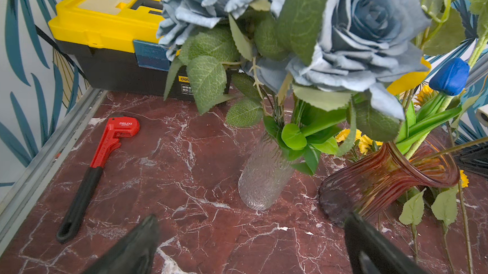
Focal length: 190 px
From the camera's view, which of right or left makes the statement 'the amber ribbed vase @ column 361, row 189 lies to the ___ of the black handle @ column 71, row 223' untrue?
left

Would it be false to say the black handle is to the right of the amber ribbed vase from the camera's view?
yes

